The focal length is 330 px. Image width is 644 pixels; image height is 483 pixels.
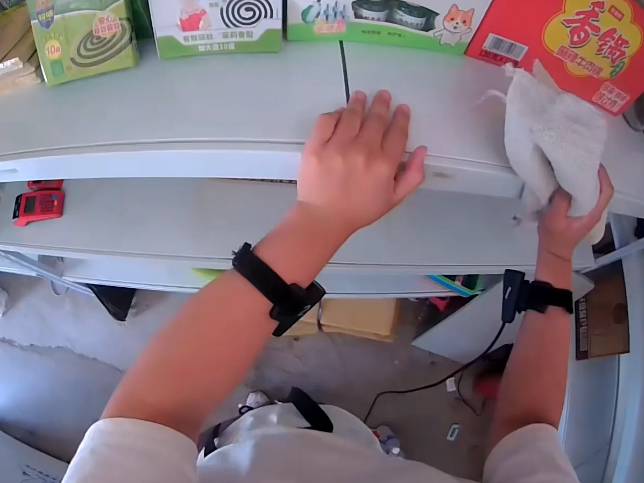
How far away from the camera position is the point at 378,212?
0.975 feet

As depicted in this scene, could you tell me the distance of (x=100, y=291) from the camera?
1.163 meters

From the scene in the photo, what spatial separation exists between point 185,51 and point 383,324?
1.324 meters

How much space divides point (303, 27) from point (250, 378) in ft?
4.701

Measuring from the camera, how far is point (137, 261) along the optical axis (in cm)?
86.7

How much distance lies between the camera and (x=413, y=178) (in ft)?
0.942

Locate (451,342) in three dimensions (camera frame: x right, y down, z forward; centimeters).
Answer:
(65.7, 50.0, 150.3)

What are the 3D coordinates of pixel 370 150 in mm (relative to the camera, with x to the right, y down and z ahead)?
(41, -74, 261)

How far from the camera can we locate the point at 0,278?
4.040 ft

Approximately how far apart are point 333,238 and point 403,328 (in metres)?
1.335

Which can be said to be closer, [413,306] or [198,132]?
[198,132]

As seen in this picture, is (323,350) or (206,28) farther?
(323,350)

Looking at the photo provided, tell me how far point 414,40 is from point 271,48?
0.172 metres

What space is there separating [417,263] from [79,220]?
947mm

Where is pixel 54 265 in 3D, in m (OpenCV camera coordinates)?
(-0.947, 0.095, 0.891)

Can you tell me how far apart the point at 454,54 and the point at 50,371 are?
2.021 m

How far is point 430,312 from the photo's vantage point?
1.442 meters

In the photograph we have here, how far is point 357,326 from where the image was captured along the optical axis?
1.415m

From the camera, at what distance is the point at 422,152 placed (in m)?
0.280

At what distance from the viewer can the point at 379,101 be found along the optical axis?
0.986 feet

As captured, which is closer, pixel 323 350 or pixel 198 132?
pixel 198 132
